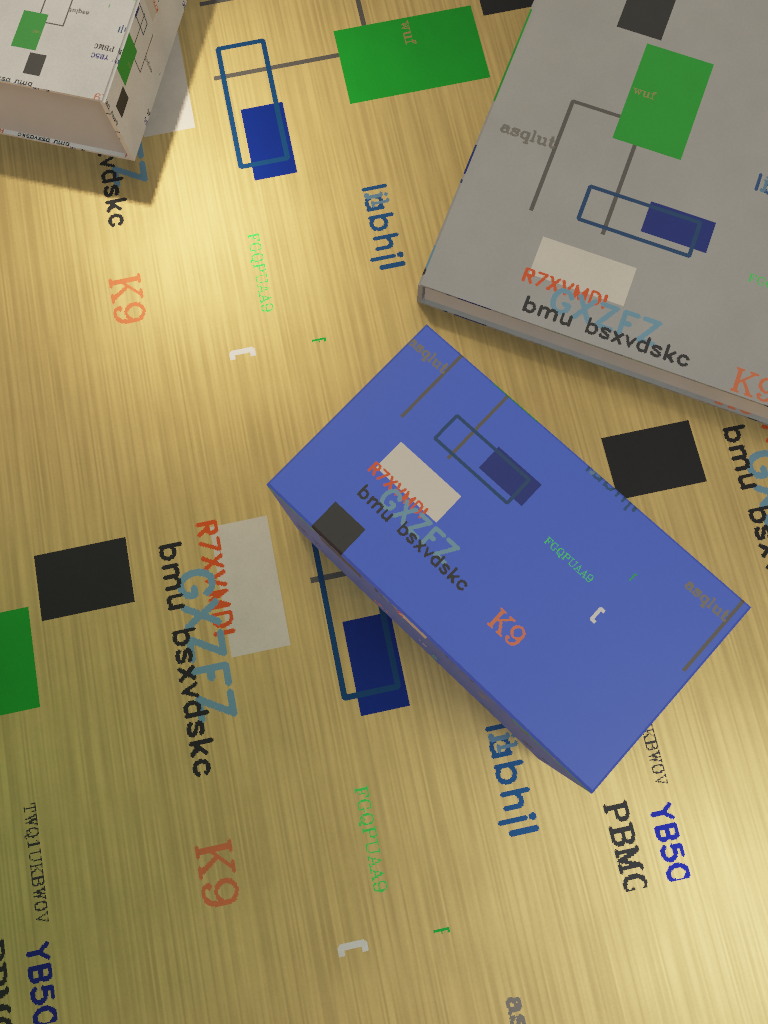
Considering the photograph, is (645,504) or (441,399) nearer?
(441,399)

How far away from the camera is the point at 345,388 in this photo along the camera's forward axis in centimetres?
30.6

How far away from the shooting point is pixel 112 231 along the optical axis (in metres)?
0.32

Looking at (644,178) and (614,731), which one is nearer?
(614,731)

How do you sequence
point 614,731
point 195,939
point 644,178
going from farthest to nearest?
point 644,178
point 195,939
point 614,731

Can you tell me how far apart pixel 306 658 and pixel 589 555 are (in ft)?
0.40

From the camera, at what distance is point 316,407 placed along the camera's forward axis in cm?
30.5

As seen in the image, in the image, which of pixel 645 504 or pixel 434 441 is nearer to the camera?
pixel 434 441

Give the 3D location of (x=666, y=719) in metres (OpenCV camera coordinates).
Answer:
(0.104, 0.077, 0.280)

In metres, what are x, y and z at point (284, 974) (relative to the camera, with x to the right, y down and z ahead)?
(-0.035, 0.161, 0.265)

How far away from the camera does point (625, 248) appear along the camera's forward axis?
0.985 feet

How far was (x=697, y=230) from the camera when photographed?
0.989ft

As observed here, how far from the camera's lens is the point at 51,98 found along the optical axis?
30.1 centimetres

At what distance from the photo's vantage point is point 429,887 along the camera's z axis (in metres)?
0.27

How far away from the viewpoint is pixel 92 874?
0.27 meters

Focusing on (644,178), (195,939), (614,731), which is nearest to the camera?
(614,731)

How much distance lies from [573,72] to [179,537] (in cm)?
25.1

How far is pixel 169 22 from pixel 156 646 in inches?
10.55

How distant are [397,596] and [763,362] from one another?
0.18m

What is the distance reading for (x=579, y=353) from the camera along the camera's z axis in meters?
0.31

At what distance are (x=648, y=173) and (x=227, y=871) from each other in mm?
313

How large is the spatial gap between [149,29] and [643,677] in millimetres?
316

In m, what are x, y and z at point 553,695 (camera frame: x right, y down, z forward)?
(0.046, 0.050, 0.207)
